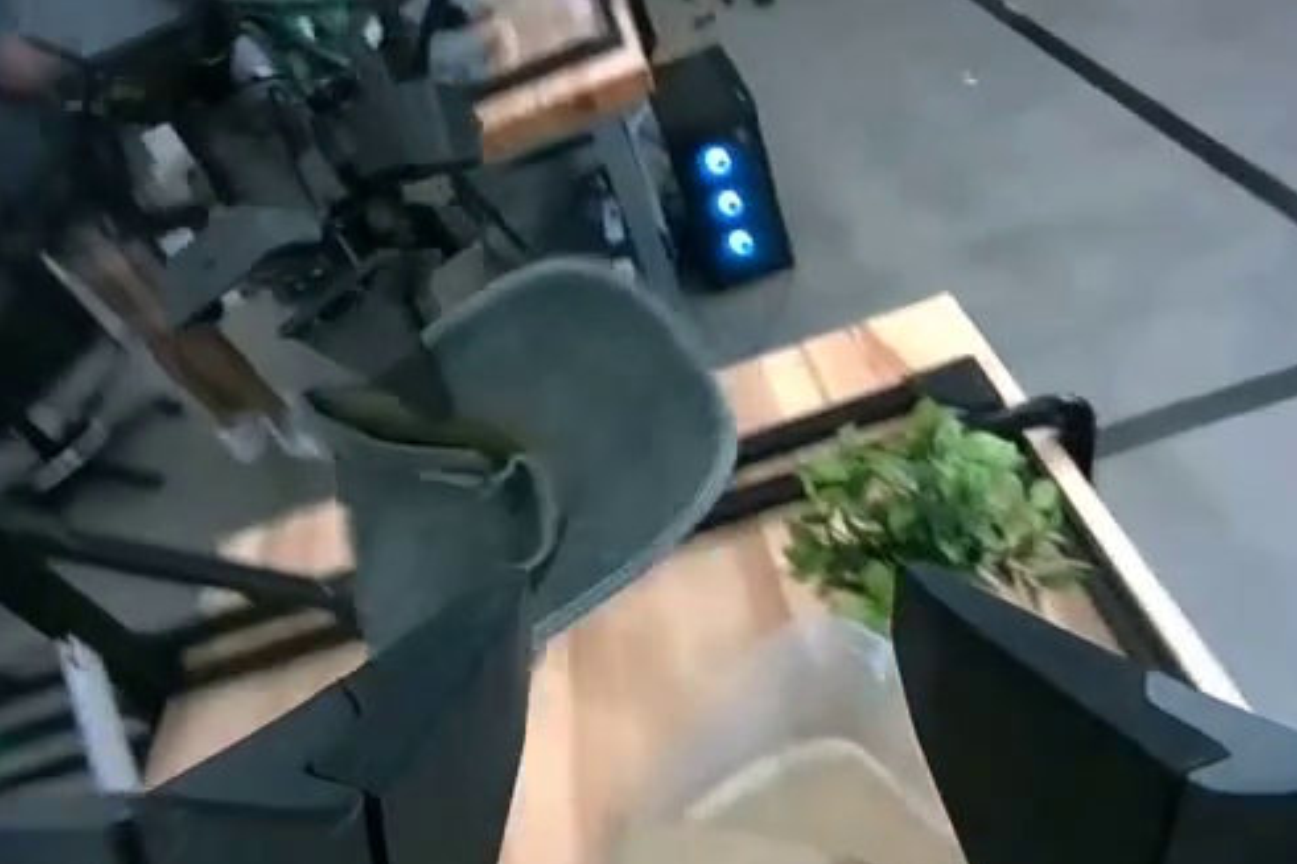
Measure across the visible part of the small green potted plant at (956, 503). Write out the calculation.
Real size ≈ 15.9 cm
Opposite edges: (785, 544), (1050, 481)
Size in the image = √((1050 - 785)² + (544 - 481)²) = 272 px
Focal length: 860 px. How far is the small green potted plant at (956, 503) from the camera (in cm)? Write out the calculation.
Distance from the camera = focal length × real size / size in the image = 860 × 15.9 / 272 = 50.3 cm
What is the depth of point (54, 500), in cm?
267.0
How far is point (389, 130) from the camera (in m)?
0.35
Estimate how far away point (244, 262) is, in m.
0.29
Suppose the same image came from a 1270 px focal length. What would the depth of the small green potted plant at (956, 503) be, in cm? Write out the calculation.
Distance from the camera = focal length × real size / size in the image = 1270 × 15.9 / 272 = 74.2 cm
